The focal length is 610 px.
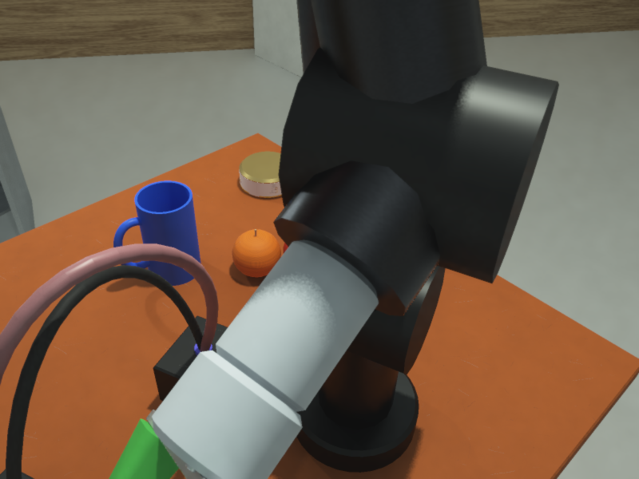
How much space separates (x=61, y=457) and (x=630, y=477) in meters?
1.343

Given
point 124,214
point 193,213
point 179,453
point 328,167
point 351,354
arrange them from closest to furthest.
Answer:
point 179,453 < point 328,167 < point 351,354 < point 193,213 < point 124,214

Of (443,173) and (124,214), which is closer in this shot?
(443,173)

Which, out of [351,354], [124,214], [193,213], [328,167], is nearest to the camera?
[328,167]

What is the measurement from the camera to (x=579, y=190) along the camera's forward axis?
7.699 feet

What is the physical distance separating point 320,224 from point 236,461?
0.099m

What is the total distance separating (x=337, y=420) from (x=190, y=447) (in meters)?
0.359

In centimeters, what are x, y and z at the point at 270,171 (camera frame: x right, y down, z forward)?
(-7.3, -10.2, 90.5)

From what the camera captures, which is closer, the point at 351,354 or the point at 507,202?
the point at 507,202

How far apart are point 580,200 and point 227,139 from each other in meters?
1.423

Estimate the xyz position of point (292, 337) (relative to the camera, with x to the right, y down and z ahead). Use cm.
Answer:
(-1.1, 4.0, 24.8)

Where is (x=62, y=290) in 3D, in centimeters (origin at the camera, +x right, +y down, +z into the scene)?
(-13.3, 2.6, 31.6)

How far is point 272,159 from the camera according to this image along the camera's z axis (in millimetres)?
931

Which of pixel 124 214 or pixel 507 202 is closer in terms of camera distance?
pixel 507 202

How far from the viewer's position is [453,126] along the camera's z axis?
247 mm

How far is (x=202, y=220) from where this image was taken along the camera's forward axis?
86.6 centimetres

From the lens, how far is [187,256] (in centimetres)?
40.4

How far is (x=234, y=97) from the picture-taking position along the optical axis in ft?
9.358

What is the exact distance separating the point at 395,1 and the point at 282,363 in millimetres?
152

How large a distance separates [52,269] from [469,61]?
66.9 cm

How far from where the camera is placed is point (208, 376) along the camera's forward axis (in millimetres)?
244

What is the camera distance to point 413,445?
0.601 metres

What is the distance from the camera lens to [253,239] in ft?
2.456
